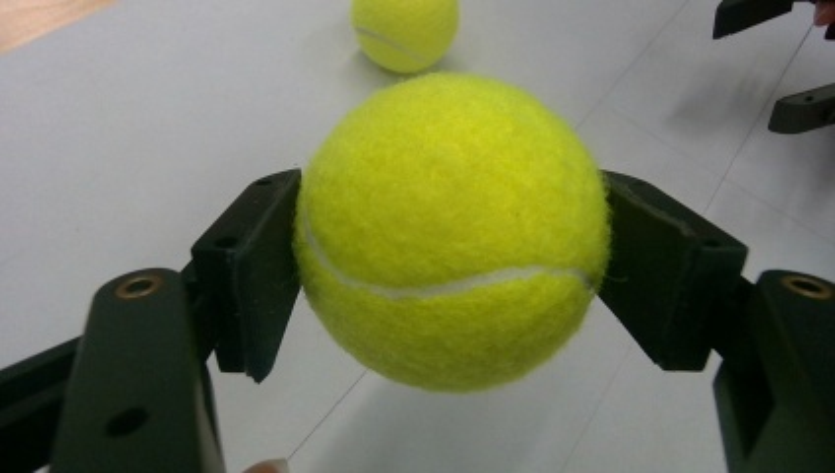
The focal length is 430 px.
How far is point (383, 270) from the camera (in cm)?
7.9
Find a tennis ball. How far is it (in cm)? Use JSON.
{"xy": [449, 237], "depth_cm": 7.4}
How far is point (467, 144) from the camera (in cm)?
7.8
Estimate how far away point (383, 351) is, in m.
0.08
